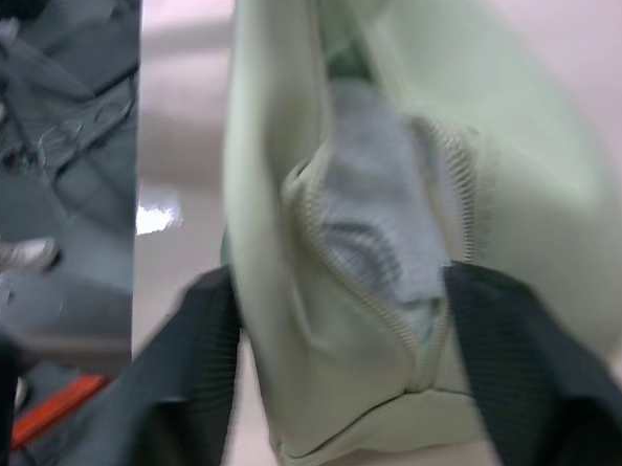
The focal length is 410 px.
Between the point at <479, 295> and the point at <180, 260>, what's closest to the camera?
point at <479, 295>
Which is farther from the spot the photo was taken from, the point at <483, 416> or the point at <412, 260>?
point at <412, 260>
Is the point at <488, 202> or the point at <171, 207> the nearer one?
point at <488, 202>
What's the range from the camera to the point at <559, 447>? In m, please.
0.066
